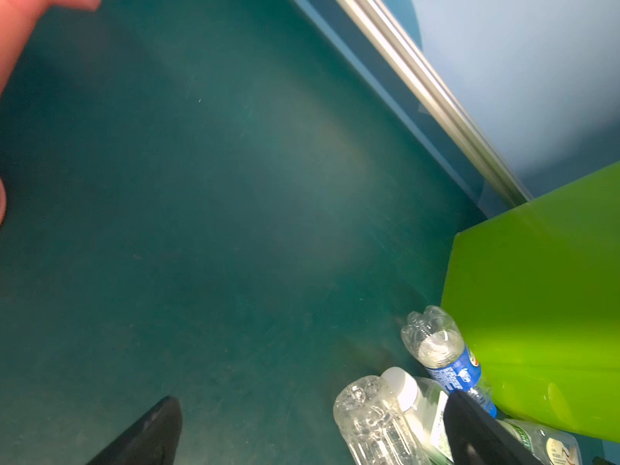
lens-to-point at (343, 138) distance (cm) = 37.7
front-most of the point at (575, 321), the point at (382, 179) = point at (575, 321)
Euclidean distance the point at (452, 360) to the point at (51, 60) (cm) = 45.4
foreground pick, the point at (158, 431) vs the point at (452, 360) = point at (158, 431)
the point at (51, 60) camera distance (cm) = 21.8
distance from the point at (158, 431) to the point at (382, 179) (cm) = 38.0
